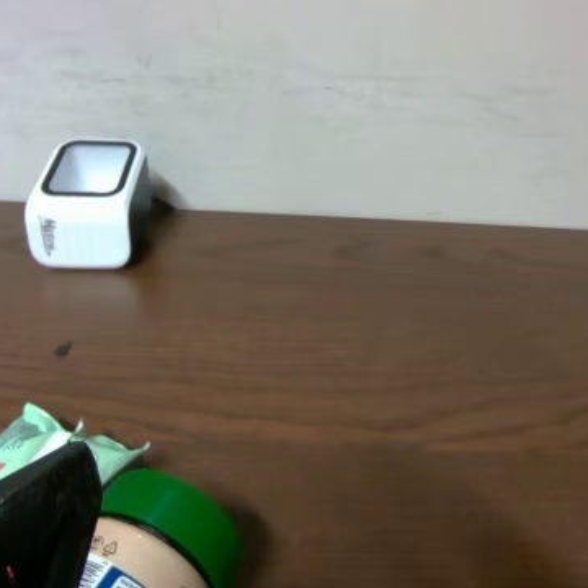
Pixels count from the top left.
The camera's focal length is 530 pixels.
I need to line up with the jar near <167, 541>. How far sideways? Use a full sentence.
To line the gripper up with the jar near <167, 541>, it needs to move 7.0 centimetres left.
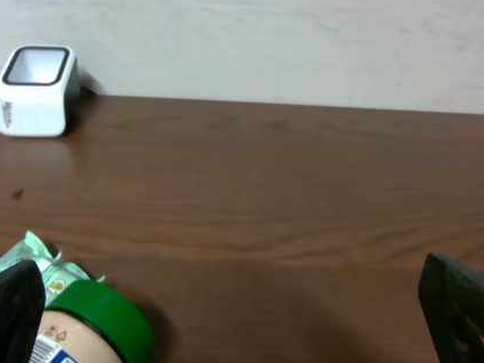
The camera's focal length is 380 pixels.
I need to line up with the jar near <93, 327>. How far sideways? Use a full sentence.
To line the gripper up with the jar near <93, 327>, it needs to move 6.9 centimetres left.
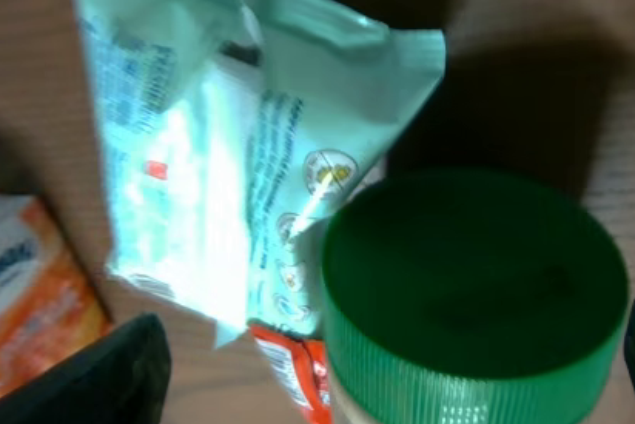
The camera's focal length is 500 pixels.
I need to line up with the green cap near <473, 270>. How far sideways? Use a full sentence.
To line the gripper up with the green cap near <473, 270>, it needs to move 1.8 centimetres right.
